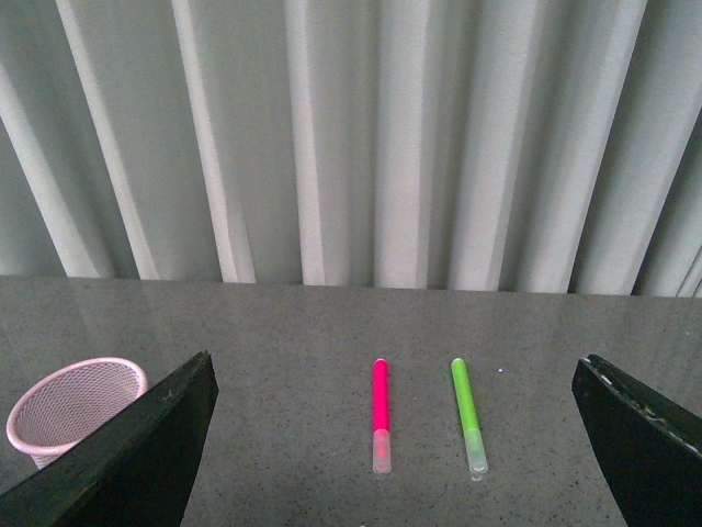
| the pink pen separation from fingertips | 37.1 centimetres |
| fingertip plane to the green marker | 24.5 centimetres |
| Cam-frame end effector up/down to face the green marker | Down |
